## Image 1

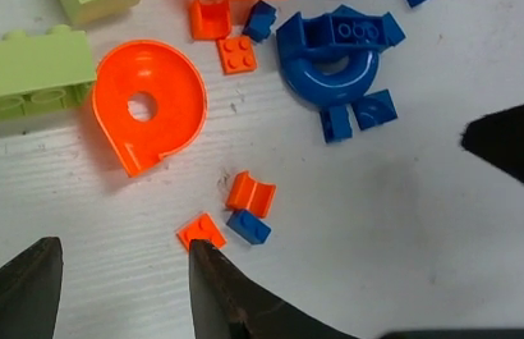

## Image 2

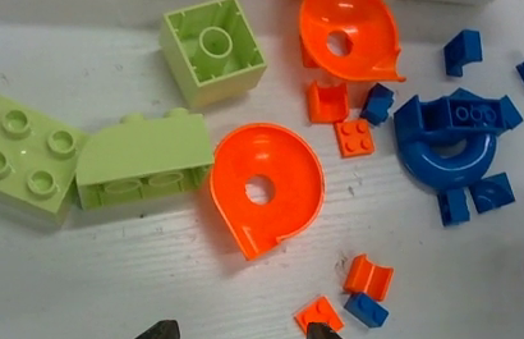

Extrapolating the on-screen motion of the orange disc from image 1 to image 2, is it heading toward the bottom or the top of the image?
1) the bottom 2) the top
1
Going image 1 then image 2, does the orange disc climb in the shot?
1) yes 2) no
2
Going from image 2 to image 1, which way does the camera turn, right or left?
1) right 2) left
1
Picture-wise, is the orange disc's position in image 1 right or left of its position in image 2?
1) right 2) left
2
